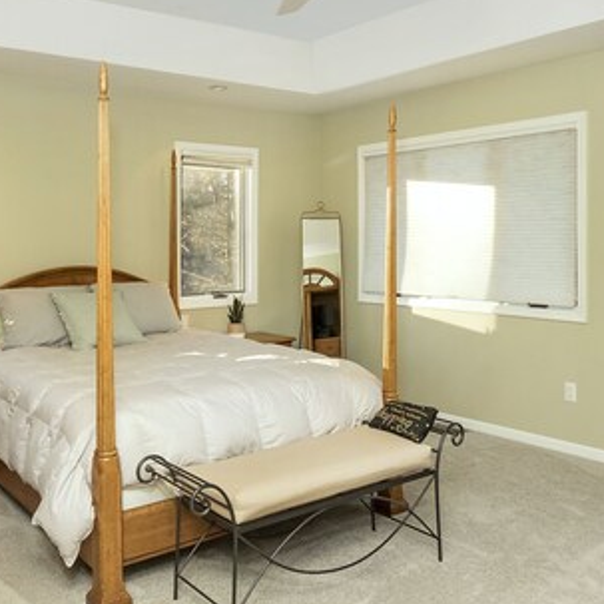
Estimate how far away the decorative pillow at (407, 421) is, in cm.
325.4
